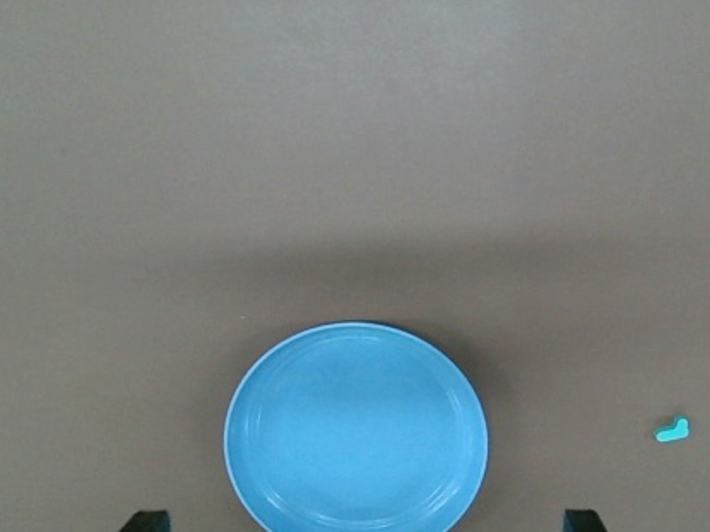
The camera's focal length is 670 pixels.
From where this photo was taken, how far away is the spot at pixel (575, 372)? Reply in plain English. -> Around 0.497 meters.
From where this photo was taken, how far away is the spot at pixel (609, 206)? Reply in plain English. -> Around 0.469 meters.
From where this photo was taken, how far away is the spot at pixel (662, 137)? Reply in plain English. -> Around 0.456 meters.
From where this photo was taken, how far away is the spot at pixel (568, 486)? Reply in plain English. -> Around 0.518 meters.
